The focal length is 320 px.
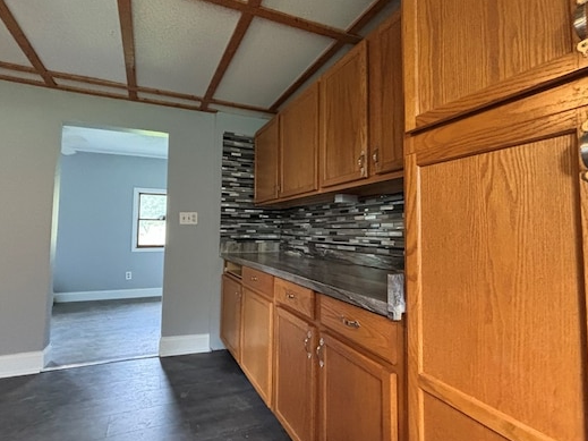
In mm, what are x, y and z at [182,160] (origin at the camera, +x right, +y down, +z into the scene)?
(-1018, -548, 2851)

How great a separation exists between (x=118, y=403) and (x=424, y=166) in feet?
7.33

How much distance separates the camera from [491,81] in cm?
72

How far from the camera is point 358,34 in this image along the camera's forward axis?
5.98 feet

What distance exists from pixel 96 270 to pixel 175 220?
9.72 ft

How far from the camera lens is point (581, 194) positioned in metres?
0.58

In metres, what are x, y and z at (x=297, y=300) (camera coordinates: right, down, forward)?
(0.01, 0.38, 1.53)

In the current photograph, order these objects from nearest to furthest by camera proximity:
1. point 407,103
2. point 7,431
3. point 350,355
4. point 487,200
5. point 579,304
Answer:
point 579,304 < point 487,200 < point 407,103 < point 350,355 < point 7,431

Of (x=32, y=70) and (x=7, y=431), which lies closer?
(x=7, y=431)

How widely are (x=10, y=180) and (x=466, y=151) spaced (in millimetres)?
2994

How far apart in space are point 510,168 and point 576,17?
0.27 m

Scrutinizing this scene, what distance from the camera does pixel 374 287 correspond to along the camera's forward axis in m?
1.26

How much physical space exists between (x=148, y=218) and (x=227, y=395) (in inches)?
156

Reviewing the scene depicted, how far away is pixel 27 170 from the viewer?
235cm

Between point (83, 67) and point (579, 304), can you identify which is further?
point (83, 67)

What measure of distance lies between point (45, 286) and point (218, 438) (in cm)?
180

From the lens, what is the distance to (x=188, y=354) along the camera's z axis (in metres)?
2.80

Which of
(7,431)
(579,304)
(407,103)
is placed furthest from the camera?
(7,431)

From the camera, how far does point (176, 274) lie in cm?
279

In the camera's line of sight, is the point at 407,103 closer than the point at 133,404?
Yes

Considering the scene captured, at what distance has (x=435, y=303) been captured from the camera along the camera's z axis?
2.73 ft

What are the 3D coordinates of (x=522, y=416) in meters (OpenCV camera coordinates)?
(0.43, 0.37, 0.65)

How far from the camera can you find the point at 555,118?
0.62m
